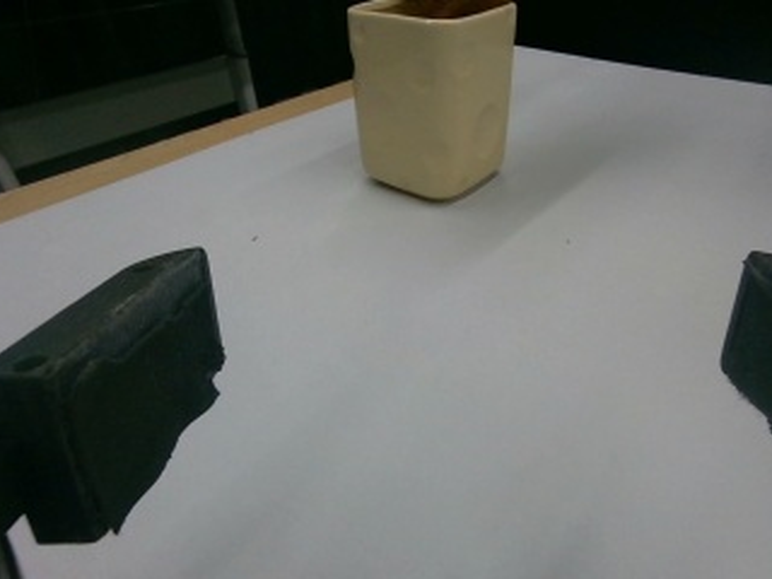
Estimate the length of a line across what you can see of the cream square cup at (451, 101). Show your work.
Physical span ≈ 9.8 cm
Opposite edges: (355, 101), (510, 101)
Span in pixels = 510 - 355 = 155 px
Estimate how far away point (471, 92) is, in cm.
30.2
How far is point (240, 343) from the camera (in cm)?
23.6
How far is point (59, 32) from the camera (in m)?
1.318
